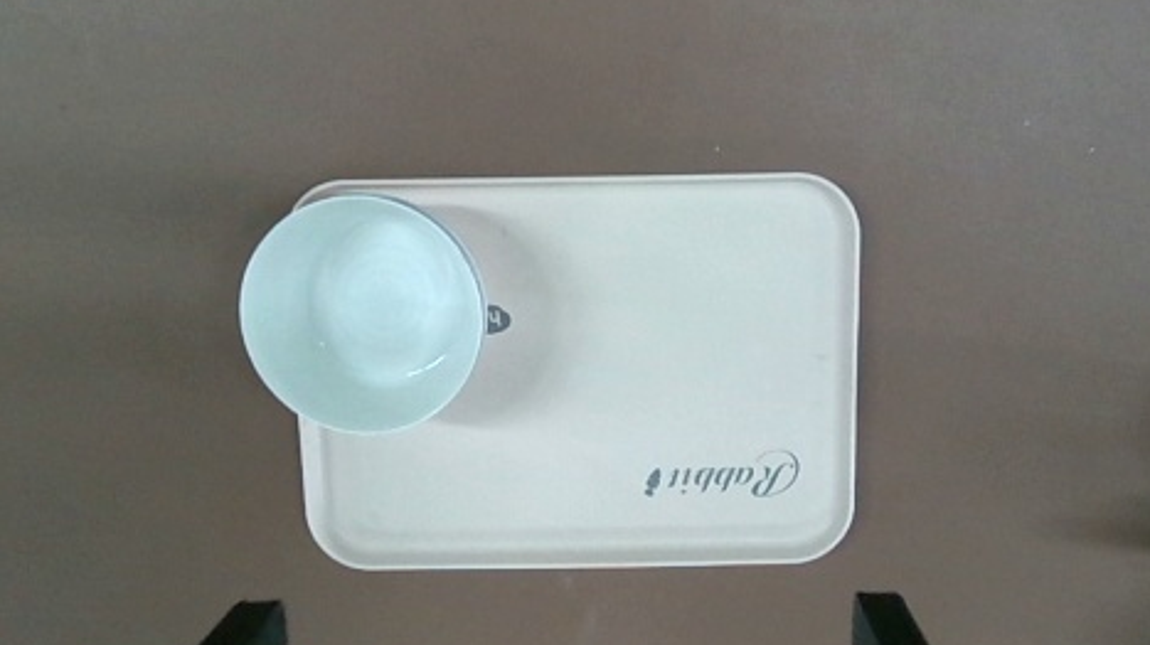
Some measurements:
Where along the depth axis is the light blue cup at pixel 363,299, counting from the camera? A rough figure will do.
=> About 20 in.
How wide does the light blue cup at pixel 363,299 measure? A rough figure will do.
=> About 5 in.
